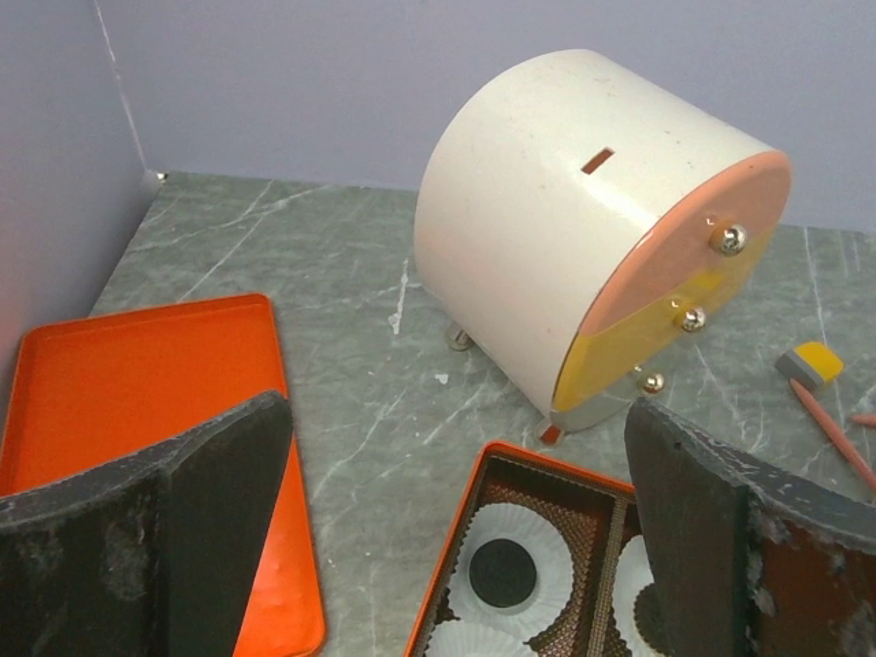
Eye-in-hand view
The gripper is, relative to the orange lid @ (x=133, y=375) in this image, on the right.
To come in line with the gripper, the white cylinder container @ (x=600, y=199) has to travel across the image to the left.
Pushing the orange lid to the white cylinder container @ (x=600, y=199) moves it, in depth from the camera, closer
